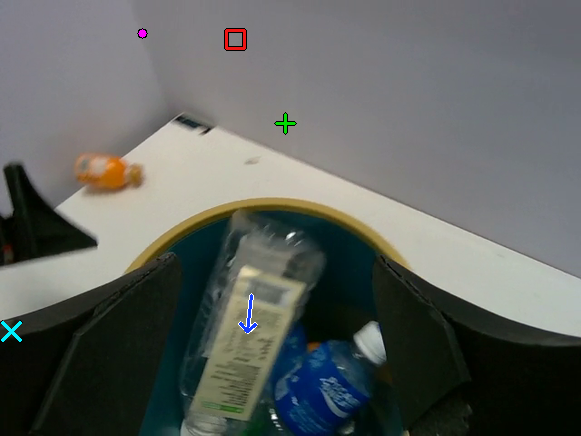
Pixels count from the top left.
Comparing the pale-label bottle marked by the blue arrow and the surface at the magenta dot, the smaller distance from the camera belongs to the pale-label bottle marked by the blue arrow.
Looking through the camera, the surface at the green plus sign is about seventy-one centimetres away.
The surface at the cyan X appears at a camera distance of seven centimetres.
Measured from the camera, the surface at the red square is sixty-four centimetres away.
